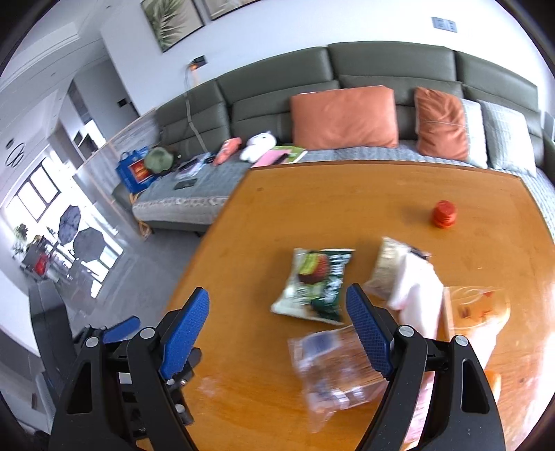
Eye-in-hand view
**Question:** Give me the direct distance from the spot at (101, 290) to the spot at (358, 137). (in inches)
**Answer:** 96.5 inches

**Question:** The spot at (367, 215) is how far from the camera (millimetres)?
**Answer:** 322 millimetres

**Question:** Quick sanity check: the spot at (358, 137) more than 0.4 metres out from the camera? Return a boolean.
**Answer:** true

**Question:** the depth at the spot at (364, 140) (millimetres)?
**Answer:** 894 millimetres

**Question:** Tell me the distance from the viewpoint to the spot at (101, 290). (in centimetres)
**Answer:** 152.7 centimetres

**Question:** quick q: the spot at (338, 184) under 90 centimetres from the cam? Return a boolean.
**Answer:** true

